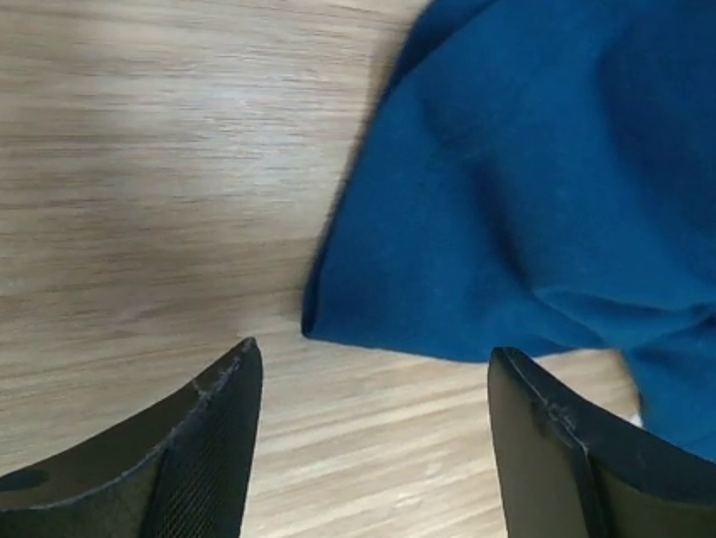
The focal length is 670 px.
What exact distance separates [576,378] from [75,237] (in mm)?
166

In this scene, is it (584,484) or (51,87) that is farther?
(51,87)

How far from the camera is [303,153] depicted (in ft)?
0.490

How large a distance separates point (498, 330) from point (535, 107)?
0.064 m

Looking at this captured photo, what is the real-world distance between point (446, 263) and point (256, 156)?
60 millimetres

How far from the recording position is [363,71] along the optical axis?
0.496 feet

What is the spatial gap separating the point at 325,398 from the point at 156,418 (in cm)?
7.4

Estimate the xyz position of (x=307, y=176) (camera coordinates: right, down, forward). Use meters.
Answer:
(-0.011, -0.021, 0.152)

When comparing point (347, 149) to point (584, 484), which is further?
point (347, 149)

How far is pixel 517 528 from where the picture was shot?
0.120m

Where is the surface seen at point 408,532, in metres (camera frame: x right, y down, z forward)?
(0.016, 0.082, 0.205)

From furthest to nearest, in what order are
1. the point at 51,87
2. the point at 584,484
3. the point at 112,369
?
the point at 112,369, the point at 51,87, the point at 584,484

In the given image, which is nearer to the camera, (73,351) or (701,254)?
(73,351)

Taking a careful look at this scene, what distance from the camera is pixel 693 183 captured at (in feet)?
0.571

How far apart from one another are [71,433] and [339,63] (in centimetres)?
9.8

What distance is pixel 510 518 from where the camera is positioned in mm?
126

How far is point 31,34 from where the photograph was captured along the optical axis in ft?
0.387

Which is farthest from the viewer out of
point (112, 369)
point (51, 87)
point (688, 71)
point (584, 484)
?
point (688, 71)

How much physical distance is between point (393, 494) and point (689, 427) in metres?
0.135

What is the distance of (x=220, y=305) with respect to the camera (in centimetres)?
15.1

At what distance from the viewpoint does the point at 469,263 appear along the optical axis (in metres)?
0.181

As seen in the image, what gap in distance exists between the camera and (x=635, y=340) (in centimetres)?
20.1

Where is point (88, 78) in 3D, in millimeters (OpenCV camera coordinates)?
(-49, -35, 125)
